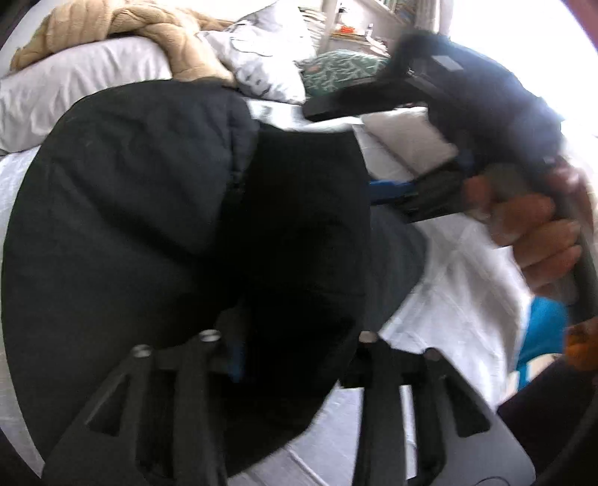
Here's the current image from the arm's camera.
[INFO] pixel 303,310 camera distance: 9 cm
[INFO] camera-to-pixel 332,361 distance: 8 cm
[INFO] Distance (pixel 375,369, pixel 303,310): 4 cm
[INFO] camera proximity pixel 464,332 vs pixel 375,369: pixel 375,369
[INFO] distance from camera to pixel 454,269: 29 cm
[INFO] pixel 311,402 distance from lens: 8 cm
